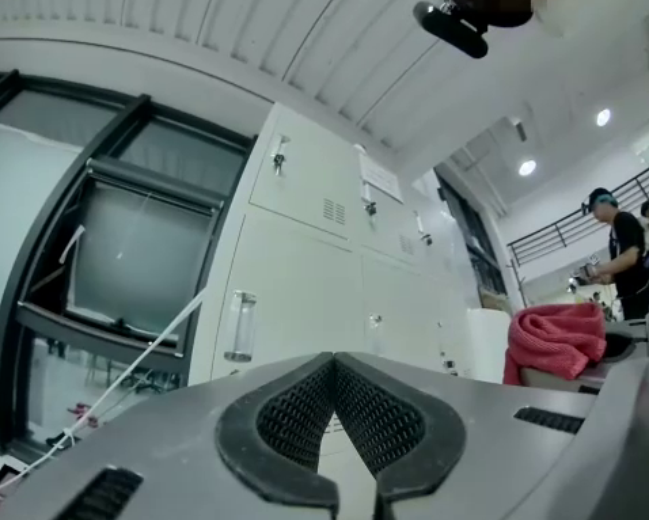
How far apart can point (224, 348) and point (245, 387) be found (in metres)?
0.249

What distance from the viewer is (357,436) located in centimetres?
8.2

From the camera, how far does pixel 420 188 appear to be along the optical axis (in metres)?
2.120

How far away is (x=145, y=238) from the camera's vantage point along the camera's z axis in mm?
952

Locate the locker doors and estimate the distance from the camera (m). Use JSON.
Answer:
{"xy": [323, 247], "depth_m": 0.456}

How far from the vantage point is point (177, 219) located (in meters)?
1.042

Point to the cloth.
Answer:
[557, 337]

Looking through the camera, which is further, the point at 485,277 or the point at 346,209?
the point at 485,277

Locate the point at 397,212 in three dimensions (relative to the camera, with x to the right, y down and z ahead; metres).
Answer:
(0.261, -0.171, 0.704)

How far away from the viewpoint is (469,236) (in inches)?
132.79

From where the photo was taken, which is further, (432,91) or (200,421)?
(432,91)

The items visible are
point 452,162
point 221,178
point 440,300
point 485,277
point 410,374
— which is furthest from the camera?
point 452,162

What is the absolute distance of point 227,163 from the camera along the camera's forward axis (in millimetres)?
1428

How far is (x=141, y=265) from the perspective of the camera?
0.937 metres

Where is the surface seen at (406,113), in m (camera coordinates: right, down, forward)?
(0.704, -1.260, 1.461)

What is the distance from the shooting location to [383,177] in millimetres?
745

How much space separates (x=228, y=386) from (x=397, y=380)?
6.9 cm

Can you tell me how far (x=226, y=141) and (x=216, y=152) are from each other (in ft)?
0.390

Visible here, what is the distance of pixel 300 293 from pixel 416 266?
43.0cm
